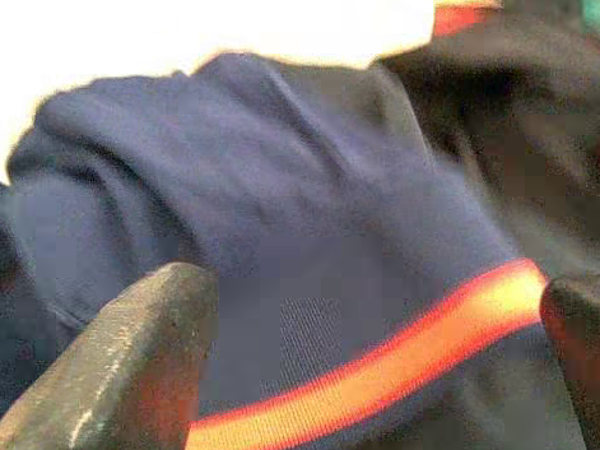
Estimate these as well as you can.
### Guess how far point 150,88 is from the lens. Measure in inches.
Around 8 inches.

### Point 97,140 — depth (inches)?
Around 7 inches.

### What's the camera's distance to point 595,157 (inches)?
Around 10 inches.

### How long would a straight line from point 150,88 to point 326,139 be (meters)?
Around 0.08 meters.

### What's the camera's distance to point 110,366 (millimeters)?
Around 63 millimeters.

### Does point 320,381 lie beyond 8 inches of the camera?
No.

